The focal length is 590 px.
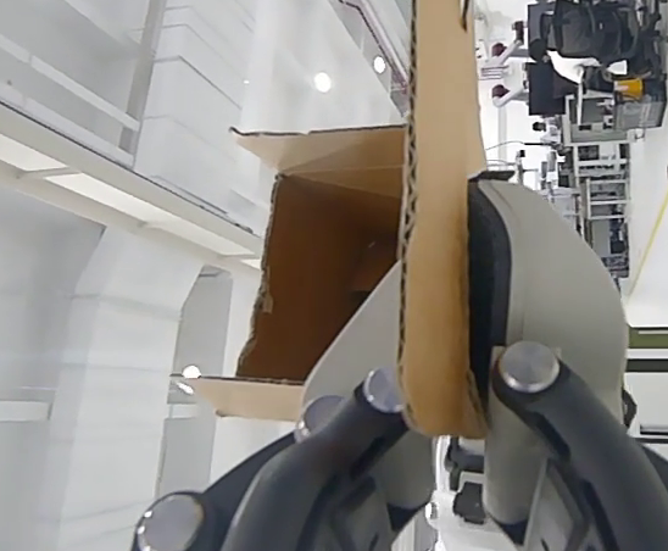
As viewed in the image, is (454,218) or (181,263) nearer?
(454,218)

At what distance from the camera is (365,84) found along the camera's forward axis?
653.0 centimetres

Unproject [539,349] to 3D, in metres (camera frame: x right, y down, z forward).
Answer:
(0.032, 0.012, 0.089)

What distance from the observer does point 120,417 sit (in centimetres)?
456.0

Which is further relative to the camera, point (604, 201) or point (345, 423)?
point (604, 201)

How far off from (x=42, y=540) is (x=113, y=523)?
0.423 meters

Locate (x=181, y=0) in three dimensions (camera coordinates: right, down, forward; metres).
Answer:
(-1.197, -2.157, 4.773)

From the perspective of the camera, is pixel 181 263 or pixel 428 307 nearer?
pixel 428 307

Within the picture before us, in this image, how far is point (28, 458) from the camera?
4.323m

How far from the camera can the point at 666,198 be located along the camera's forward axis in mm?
2846

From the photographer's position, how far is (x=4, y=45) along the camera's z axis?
3938 mm

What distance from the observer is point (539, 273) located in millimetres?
99

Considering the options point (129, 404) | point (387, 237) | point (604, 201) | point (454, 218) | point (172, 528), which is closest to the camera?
point (172, 528)

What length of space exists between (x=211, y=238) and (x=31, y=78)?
4.941ft

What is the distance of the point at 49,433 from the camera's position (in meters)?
4.400

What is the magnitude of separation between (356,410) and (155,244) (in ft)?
15.923

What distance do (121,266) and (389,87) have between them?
11.995 ft

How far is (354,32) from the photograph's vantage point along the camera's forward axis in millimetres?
6386

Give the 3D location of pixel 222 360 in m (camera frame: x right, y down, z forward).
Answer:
(-0.853, 0.656, 5.063)

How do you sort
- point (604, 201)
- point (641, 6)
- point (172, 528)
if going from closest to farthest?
1. point (172, 528)
2. point (641, 6)
3. point (604, 201)

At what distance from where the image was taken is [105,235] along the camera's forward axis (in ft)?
15.257

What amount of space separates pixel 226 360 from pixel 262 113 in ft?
7.295

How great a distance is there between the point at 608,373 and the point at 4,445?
4.716 metres
